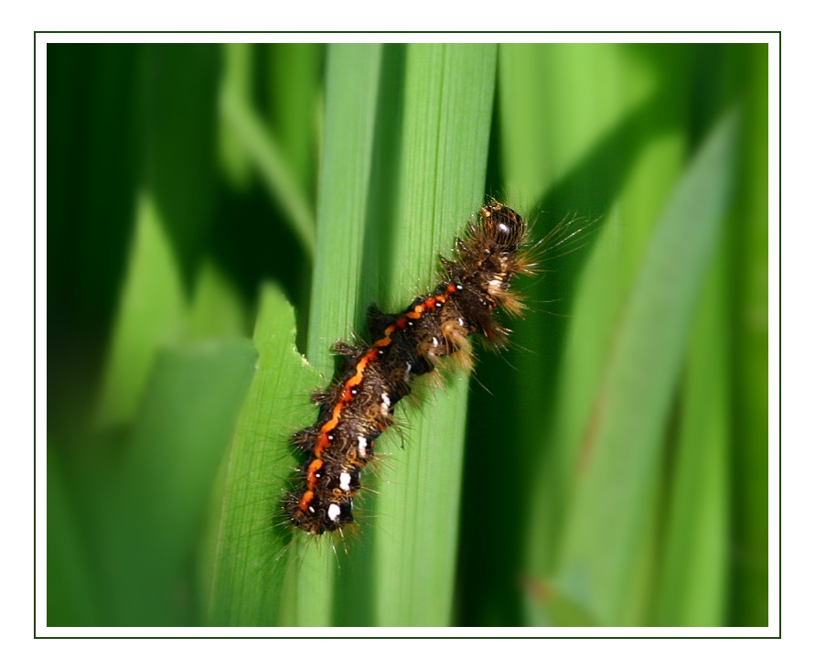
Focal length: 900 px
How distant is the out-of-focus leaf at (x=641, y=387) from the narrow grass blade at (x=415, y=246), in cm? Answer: 2.5 cm
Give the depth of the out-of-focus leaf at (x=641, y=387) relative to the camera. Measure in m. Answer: 0.081 m
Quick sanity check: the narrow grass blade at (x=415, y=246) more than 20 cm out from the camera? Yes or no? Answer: no
